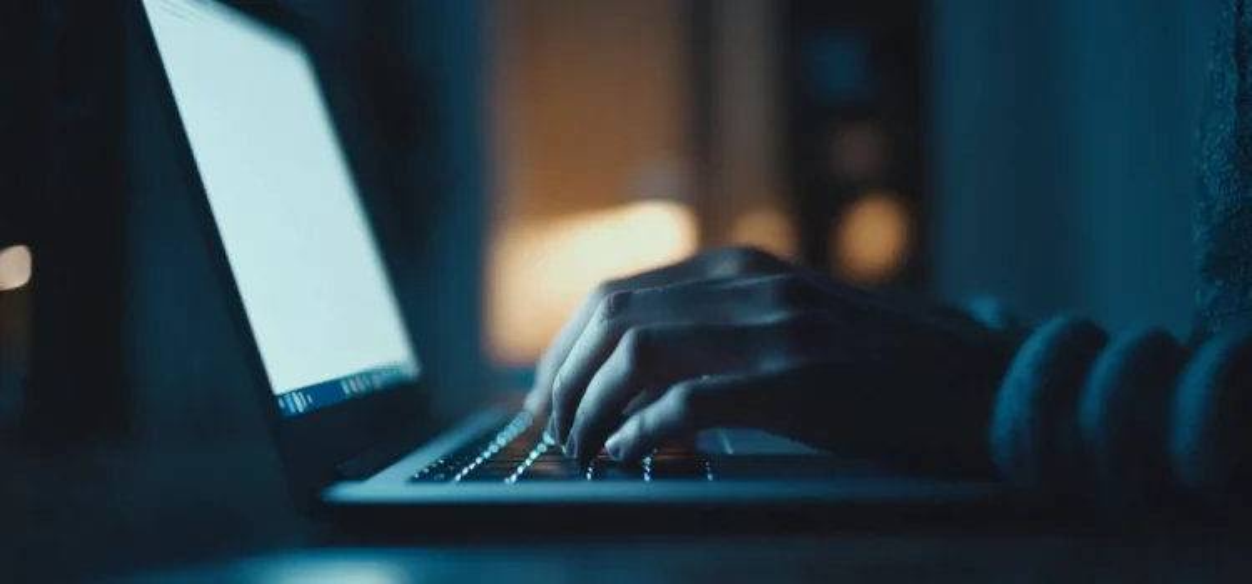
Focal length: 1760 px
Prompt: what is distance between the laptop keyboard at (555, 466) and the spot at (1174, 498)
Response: about 226 mm

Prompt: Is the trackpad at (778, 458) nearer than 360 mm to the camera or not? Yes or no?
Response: no

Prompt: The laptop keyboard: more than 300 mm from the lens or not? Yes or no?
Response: yes

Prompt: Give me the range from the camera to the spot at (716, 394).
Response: about 612 mm

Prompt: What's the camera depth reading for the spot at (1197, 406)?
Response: about 573 mm

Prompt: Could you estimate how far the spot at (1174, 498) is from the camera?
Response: about 595 mm

